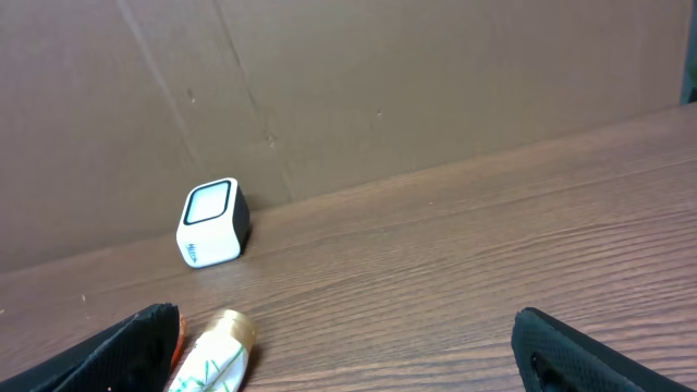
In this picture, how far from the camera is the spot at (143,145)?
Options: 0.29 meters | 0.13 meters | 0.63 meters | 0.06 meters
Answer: 0.63 meters
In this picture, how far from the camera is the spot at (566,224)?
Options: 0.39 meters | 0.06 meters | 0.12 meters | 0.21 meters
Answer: 0.39 meters
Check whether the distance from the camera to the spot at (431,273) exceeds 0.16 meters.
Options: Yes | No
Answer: Yes
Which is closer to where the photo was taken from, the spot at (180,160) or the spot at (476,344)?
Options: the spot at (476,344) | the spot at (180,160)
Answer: the spot at (476,344)
